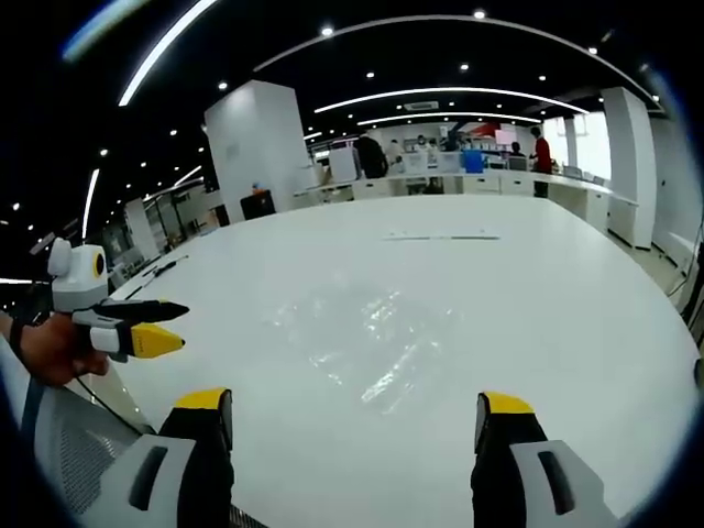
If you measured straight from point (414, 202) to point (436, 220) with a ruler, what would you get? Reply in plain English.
Looks like 299 mm.
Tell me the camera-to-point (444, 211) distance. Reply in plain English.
I'd say 745 mm.
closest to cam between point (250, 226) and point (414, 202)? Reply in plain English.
The closer one is point (414, 202).
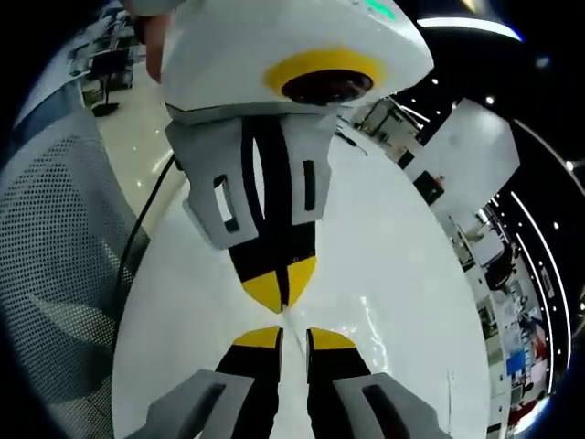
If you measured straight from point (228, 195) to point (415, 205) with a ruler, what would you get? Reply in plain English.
Looks like 1024 mm.
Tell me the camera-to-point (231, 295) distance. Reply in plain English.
I'd say 191 mm.
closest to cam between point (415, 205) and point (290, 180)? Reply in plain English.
The closer one is point (290, 180).
